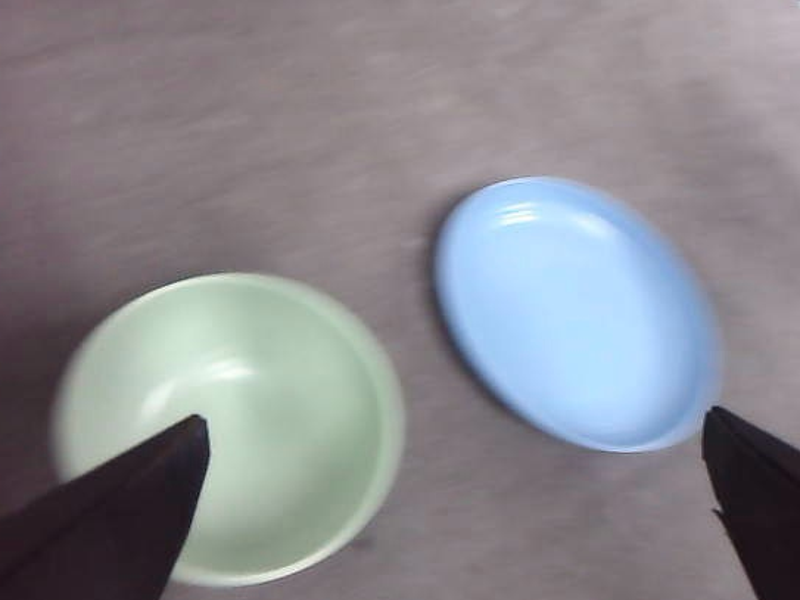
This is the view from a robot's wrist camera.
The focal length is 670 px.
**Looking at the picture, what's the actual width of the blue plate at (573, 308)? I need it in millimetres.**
209 mm

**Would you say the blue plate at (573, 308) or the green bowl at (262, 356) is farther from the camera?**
The blue plate

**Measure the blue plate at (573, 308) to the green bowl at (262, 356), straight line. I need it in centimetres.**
21 cm

